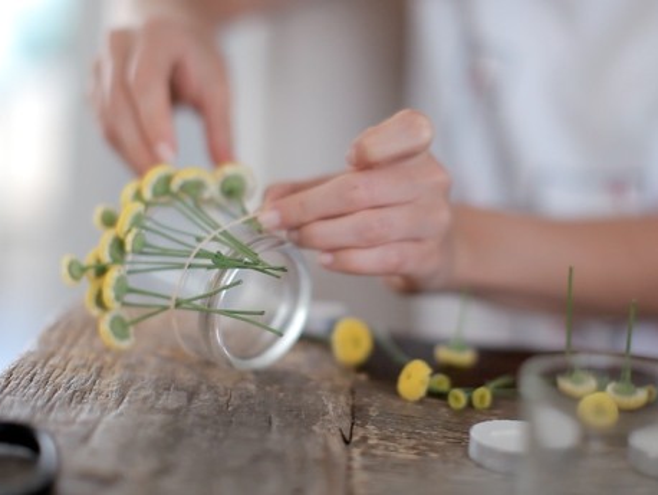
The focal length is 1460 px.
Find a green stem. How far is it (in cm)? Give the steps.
Pixel: (569, 317)
Opposite edges: (571, 265), (573, 369)
Apparent size = sqrt((573 - 571)**2 + (369 - 265)**2) = 104 px
Actual size ~ 5.1 cm
Depth = focal length * actual size / apparent size = 1460 * 5.1 / 104 = 71.6 cm
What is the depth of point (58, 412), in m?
0.682
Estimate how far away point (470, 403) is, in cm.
75.3
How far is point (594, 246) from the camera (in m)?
0.916
